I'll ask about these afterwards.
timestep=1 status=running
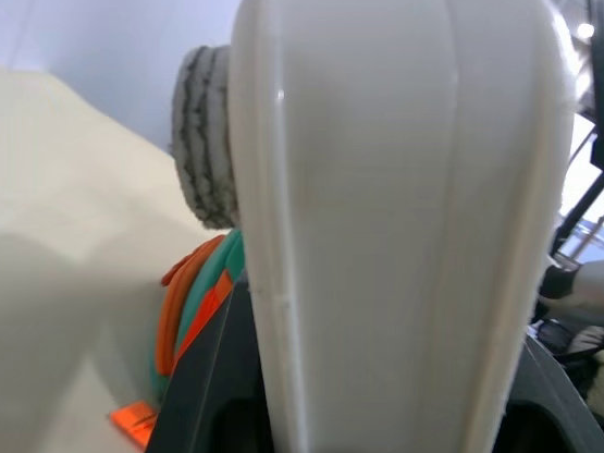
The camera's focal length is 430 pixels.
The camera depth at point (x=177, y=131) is 6.0 cm.
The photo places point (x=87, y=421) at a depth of 23.7 cm.
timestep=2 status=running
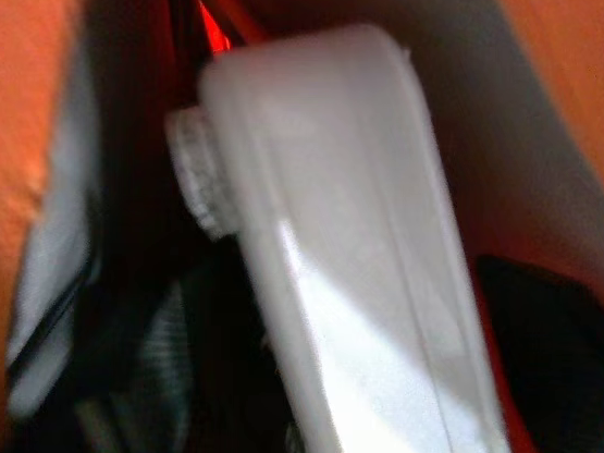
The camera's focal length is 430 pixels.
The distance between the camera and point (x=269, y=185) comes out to 6.3 cm.
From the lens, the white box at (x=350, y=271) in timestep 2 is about 6.1 cm away.
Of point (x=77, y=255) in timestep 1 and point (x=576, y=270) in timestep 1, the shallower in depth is point (x=77, y=255) in timestep 1.
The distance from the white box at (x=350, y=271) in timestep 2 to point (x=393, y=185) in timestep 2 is 1.4 cm.
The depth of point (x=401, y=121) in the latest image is 6.0 cm.
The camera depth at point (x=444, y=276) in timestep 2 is 6.1 cm.
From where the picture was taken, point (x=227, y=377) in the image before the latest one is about 6.1 cm away.
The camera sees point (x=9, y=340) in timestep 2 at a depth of 6.4 cm.
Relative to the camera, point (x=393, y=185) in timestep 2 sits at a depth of 6.0 cm.
